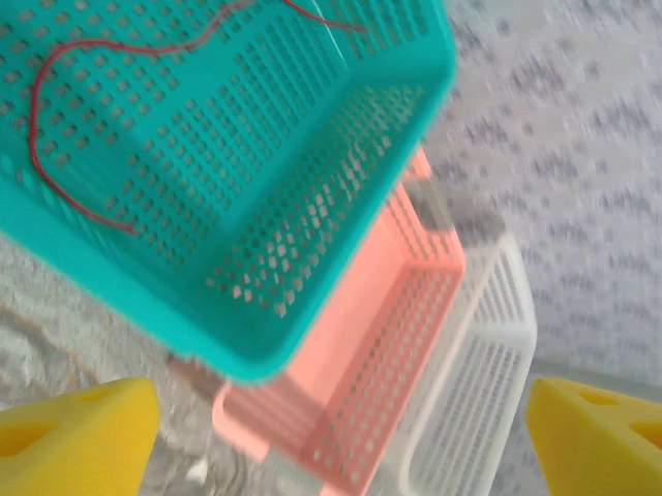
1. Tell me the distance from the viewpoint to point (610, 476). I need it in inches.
2.6 inches
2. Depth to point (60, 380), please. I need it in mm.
251 millimeters
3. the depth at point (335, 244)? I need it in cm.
28.6 centimeters
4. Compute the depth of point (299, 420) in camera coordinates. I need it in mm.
410 millimeters
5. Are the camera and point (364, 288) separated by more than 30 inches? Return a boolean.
false
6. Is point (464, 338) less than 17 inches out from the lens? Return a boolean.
false
